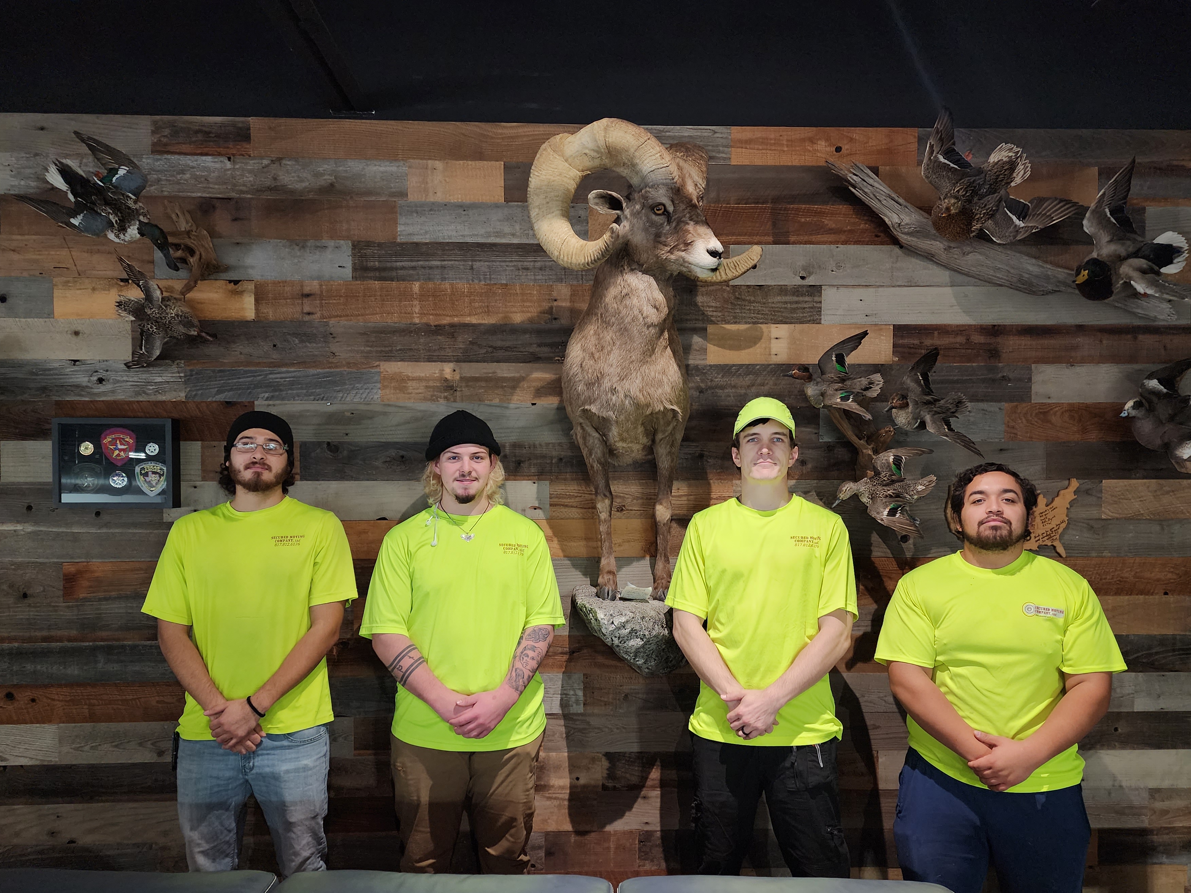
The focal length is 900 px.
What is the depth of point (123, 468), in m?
2.80
